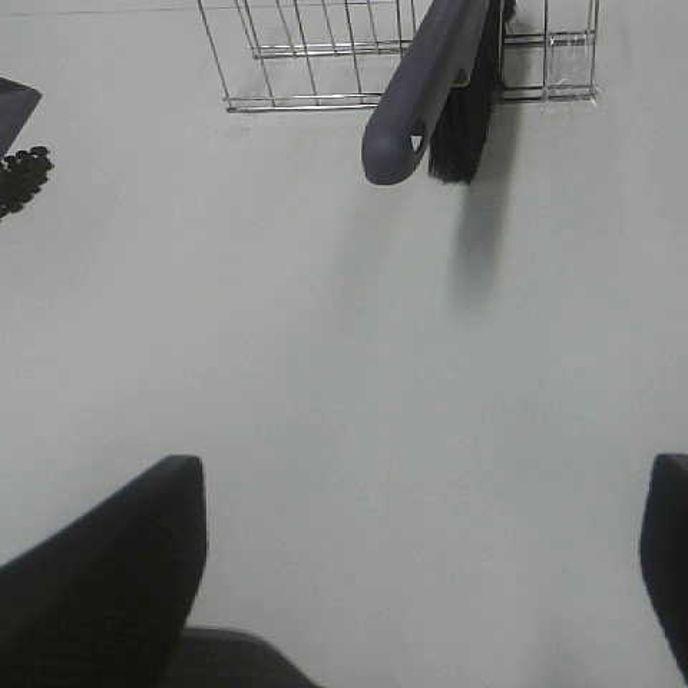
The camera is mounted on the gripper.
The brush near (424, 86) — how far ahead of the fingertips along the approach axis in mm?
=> 271 millimetres from the fingertips.
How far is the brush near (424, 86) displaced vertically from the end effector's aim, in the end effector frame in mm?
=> The brush near (424, 86) is 53 millimetres up.
